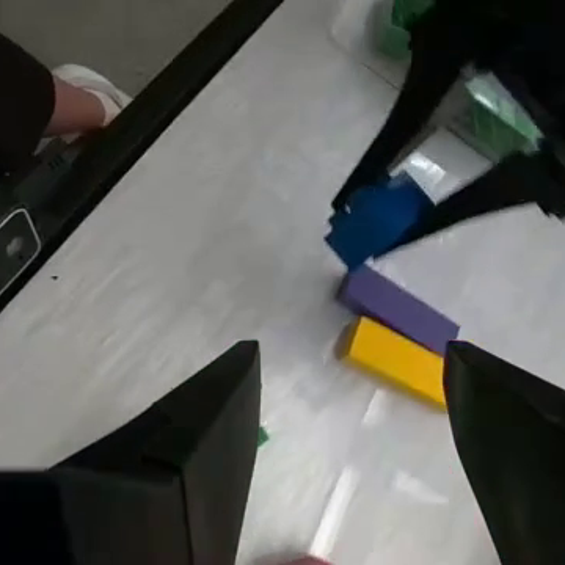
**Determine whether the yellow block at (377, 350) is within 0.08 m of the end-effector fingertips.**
No.

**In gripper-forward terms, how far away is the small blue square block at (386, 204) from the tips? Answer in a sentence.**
The approach depth from the fingertips to the small blue square block at (386, 204) is about 4.1 in.

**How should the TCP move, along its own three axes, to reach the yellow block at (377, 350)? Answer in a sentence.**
Go 1.3 in to the right, 3.2 in down and 6.2 in forward.

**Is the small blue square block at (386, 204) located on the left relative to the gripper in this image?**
No.

